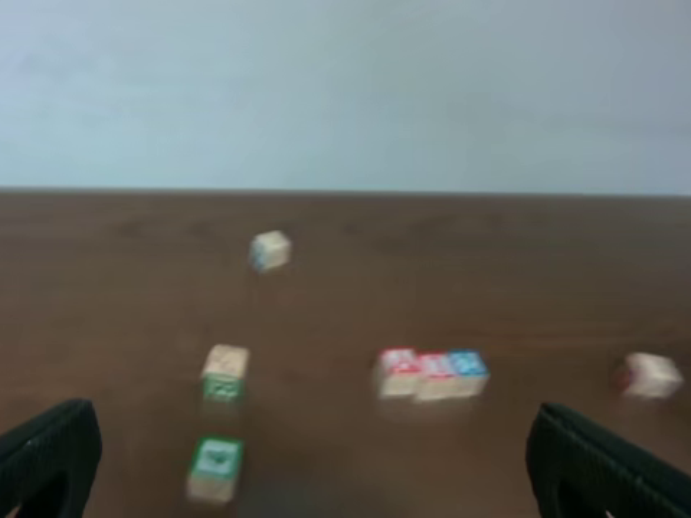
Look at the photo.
How far are you from the red-faced cube seen at (398, 361)? Measure from the fingertips. Report lengths in cm. Roughly is fine. Answer in JSON.
Answer: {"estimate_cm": 33}
